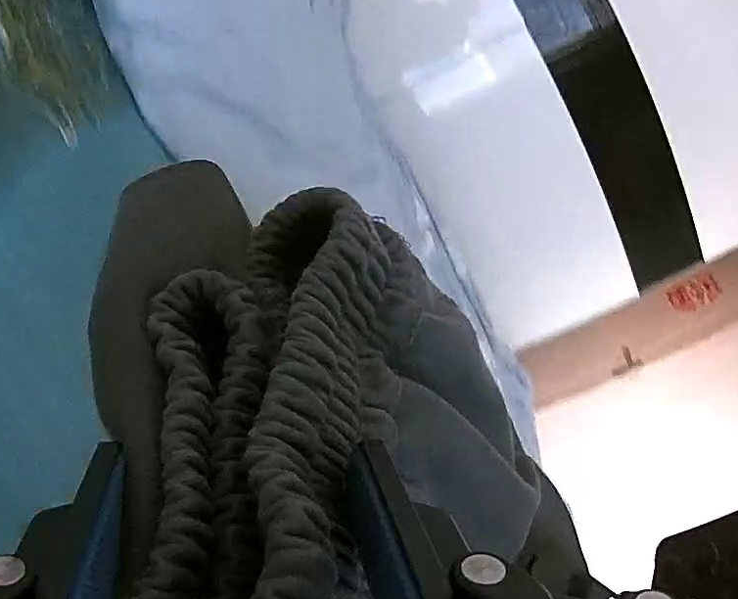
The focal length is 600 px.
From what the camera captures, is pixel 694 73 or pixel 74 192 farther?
pixel 694 73

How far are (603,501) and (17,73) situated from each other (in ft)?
10.656

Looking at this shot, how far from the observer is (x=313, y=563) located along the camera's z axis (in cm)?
11.0

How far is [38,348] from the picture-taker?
367 millimetres

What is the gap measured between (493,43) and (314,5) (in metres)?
1.074

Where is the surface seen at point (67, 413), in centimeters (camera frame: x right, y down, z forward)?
(-20.4, 8.0, 37.0)

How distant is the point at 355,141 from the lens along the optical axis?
1063 millimetres

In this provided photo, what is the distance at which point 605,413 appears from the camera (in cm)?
330.4

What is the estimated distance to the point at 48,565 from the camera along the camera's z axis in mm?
77

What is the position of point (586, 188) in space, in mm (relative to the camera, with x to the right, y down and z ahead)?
(761, -372, 1959)

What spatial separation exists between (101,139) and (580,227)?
181.6cm

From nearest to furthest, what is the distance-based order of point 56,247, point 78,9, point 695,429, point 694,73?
1. point 56,247
2. point 78,9
3. point 694,73
4. point 695,429

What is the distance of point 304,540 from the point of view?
11.2 centimetres

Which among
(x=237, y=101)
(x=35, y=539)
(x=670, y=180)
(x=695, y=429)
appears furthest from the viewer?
(x=695, y=429)

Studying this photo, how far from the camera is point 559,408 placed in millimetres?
3441

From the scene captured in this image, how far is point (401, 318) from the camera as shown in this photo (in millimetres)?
168

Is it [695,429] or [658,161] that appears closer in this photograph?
[658,161]

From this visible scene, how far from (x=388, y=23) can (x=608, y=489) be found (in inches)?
101.26

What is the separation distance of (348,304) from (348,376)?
0.069ft

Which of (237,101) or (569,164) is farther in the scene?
(569,164)

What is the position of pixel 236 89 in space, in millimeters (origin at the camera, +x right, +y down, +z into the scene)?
(-152, -255, 686)

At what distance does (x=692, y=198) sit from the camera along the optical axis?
204.6 centimetres

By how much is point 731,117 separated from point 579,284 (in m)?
0.877
